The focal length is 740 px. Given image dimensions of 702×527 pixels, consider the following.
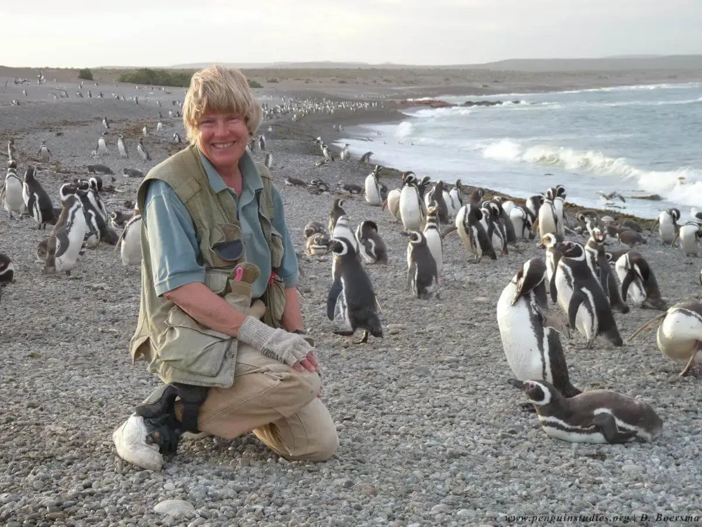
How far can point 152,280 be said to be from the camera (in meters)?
3.14

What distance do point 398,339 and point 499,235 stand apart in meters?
4.11

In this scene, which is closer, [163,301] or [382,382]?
[163,301]

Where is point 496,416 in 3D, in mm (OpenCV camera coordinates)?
(837, 874, 4258)

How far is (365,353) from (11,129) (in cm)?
1991

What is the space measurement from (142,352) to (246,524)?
3.08 ft

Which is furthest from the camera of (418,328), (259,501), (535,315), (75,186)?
(75,186)

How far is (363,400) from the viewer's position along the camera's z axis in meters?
4.43

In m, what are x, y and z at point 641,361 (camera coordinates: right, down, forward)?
(2.12, 0.71, 5.41)

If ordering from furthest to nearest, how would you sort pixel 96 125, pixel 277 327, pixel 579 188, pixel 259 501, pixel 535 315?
pixel 96 125 > pixel 579 188 > pixel 535 315 > pixel 277 327 > pixel 259 501

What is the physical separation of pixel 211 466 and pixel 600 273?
496cm

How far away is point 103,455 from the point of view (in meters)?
3.31

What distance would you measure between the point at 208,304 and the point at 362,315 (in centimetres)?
289

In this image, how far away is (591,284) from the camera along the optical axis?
5914mm

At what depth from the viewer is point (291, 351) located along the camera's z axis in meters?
3.07

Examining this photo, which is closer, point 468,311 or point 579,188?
point 468,311

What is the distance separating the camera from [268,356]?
311cm

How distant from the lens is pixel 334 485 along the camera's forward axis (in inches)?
125

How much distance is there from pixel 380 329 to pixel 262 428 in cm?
254

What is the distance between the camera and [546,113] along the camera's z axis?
44.2 m

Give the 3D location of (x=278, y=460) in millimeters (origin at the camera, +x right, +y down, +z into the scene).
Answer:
(-324, 884, 3332)

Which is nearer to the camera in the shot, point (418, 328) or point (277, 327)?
point (277, 327)

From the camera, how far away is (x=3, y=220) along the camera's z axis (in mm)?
10477
